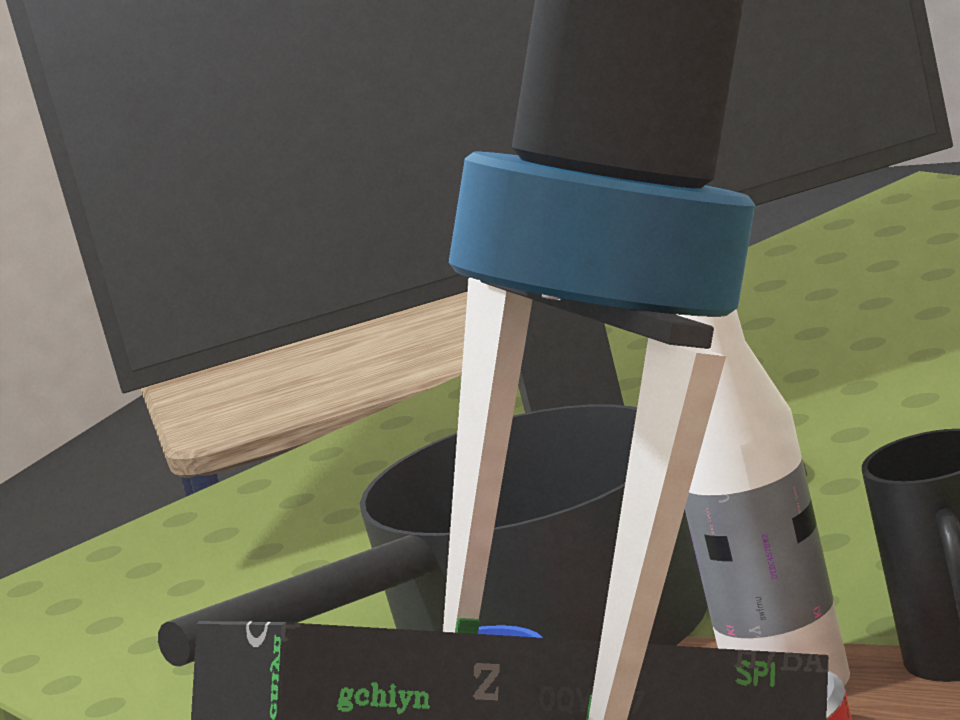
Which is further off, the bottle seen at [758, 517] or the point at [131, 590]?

The point at [131, 590].

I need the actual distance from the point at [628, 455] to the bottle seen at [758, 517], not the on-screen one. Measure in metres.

0.23 m.

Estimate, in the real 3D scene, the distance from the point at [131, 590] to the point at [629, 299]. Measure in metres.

1.09 m.

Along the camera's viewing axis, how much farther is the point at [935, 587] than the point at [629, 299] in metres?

0.64 m.

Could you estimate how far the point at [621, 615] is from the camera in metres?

0.75 m.

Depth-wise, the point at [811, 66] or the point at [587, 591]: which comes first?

The point at [587, 591].

